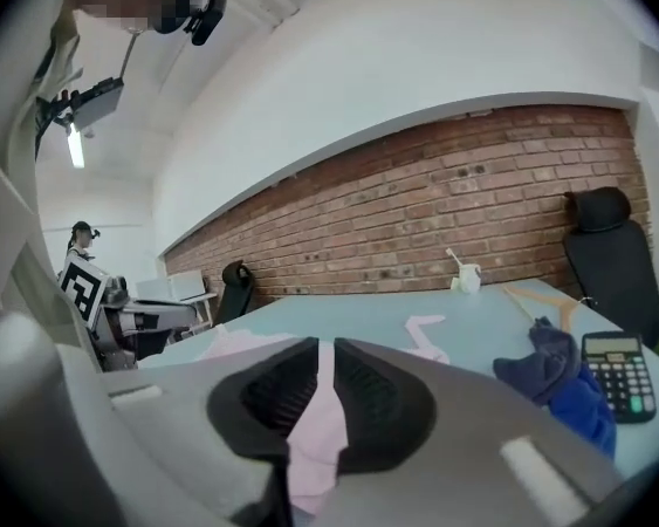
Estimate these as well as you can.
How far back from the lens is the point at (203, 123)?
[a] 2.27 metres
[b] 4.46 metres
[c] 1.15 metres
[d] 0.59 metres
c

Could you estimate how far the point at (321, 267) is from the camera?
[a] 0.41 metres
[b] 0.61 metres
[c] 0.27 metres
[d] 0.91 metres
d

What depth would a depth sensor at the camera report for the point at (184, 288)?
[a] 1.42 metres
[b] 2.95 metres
a

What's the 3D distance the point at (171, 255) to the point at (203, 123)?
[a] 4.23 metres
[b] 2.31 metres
b

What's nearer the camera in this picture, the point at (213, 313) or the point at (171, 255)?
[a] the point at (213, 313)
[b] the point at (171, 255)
a

